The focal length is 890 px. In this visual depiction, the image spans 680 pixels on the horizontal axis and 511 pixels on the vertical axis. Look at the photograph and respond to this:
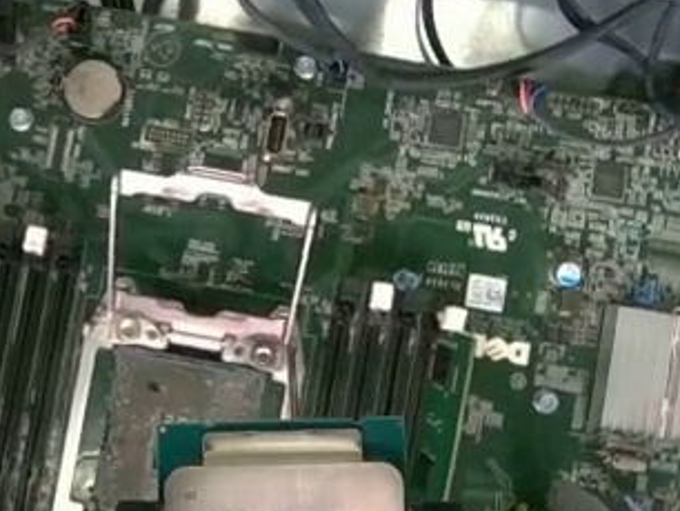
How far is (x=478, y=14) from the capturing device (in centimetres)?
32.4

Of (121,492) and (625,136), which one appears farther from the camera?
(625,136)

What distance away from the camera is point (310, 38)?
0.311 meters

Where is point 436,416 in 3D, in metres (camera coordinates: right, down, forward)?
(0.030, 0.051, 0.288)

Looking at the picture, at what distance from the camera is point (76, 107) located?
29.1 cm

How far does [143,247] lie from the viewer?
299 millimetres

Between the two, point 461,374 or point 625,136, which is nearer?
point 461,374

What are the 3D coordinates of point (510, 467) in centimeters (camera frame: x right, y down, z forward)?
(5.6, 7.1, 31.2)

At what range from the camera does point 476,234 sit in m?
0.311

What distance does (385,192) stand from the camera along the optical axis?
0.308 meters

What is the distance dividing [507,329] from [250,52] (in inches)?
5.12

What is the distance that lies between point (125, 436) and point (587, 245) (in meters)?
0.170

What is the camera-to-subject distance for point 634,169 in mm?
316

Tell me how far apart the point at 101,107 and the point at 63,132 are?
0.056ft

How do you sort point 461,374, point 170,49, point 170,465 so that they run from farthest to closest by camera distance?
1. point 170,49
2. point 461,374
3. point 170,465

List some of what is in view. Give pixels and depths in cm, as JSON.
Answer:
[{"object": "cpu cover", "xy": [210, 241], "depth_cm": 30.1}]

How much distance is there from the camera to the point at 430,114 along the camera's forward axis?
0.309 metres

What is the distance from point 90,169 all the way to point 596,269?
0.582 feet
